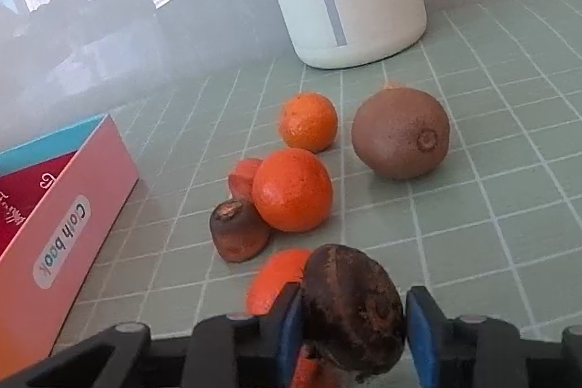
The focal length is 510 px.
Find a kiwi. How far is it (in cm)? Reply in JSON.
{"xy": [400, 128], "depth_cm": 24.5}
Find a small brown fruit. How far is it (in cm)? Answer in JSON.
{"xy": [238, 229], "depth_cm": 24.1}
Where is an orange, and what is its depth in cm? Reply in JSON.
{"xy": [309, 118], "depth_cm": 30.2}
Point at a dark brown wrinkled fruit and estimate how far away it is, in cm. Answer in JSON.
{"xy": [354, 324], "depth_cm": 11.4}
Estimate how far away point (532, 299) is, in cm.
18.2
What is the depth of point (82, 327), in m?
0.234
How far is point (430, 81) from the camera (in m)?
0.361
